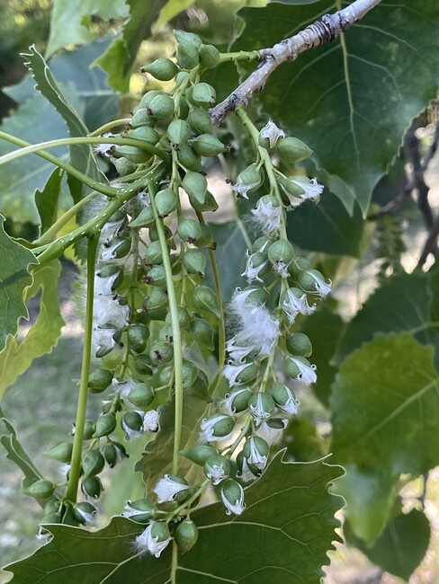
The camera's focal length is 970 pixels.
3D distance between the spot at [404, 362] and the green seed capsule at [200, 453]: 17.1 centimetres
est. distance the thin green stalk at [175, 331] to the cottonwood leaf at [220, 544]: 6.2 centimetres
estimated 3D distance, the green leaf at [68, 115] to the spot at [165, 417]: 10.8 centimetres
